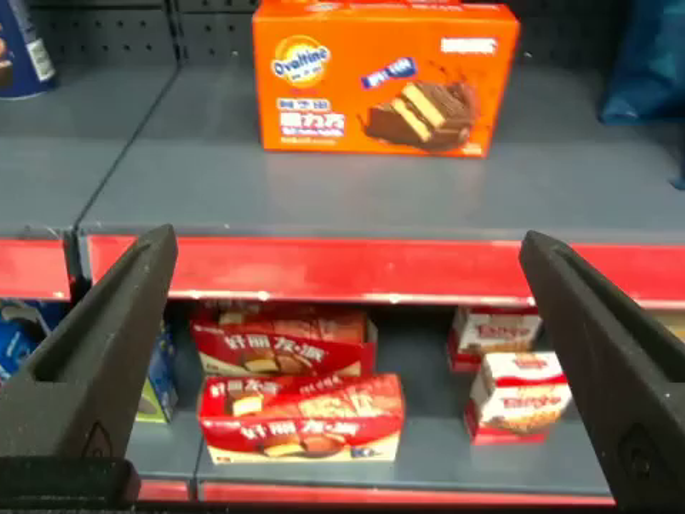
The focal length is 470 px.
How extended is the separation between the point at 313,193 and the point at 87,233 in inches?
6.07

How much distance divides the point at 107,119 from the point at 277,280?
0.241 m

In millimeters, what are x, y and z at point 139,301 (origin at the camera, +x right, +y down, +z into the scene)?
(-43, 9, 96)

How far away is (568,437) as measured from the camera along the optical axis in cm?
63.5

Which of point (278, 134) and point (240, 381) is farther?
point (240, 381)

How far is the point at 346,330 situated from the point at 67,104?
0.402 meters

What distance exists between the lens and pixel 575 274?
10.8 centimetres

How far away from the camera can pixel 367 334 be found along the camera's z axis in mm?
625

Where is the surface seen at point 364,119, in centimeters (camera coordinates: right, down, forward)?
(1.7, -10.6, 36.0)

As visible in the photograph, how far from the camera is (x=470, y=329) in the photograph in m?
0.650

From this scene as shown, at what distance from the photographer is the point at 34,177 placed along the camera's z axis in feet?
1.123

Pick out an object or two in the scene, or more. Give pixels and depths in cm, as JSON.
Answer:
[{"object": "orange box", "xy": [386, 74], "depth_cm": 33.9}]

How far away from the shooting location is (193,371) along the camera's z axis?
68.2 cm

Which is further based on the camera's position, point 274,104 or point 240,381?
point 240,381

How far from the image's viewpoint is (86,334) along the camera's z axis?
0.085 metres

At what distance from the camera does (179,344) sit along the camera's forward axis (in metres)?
0.711

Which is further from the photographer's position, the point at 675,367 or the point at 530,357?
the point at 530,357

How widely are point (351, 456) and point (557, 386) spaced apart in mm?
263
